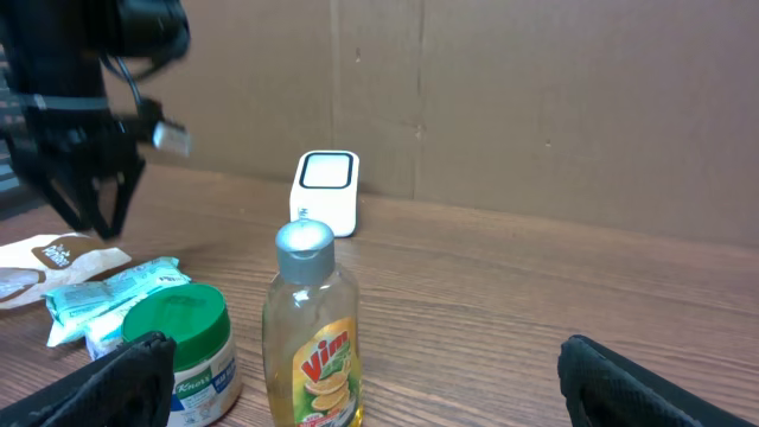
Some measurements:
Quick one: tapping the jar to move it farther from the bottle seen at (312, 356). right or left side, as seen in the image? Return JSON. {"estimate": "right"}
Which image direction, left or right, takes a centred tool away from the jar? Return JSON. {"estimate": "right"}
